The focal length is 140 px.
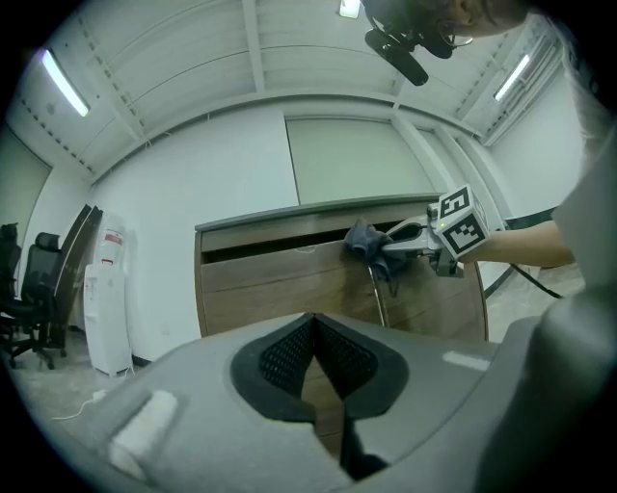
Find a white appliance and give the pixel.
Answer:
(108,298)

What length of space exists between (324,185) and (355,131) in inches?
37.14

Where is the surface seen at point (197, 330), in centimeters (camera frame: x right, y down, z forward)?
(-67.4, 52.7, 67.1)

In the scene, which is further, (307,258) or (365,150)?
(365,150)

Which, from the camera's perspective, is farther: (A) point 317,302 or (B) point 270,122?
(B) point 270,122

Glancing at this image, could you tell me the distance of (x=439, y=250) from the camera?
184 millimetres

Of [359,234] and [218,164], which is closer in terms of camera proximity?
[359,234]

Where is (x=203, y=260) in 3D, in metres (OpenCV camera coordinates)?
(-0.230, 0.036, 0.278)

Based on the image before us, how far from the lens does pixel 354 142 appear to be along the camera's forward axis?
54.04 inches

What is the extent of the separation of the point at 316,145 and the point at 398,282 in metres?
1.538

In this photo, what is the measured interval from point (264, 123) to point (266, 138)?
0.276 meters

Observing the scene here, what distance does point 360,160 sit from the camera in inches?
51.26

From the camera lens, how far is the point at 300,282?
0.904 ft

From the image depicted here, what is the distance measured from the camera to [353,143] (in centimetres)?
136.3

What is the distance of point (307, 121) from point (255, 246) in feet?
6.207

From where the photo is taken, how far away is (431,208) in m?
0.205

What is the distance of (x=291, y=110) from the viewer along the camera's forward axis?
132.8 centimetres

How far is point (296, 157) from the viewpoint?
129.9 cm
